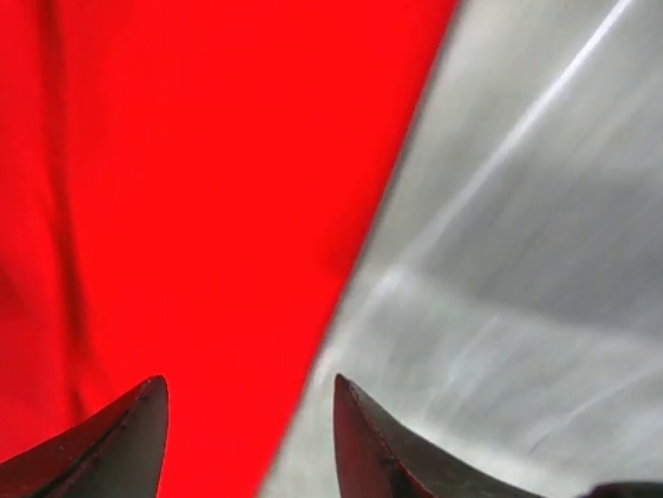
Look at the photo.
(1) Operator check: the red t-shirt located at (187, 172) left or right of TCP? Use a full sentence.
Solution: From the hand's current position, the red t-shirt located at (187, 172) is to the left.
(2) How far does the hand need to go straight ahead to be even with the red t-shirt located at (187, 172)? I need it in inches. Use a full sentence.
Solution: The gripper's remaining advance to be level with the red t-shirt located at (187, 172) is 3.0 in.
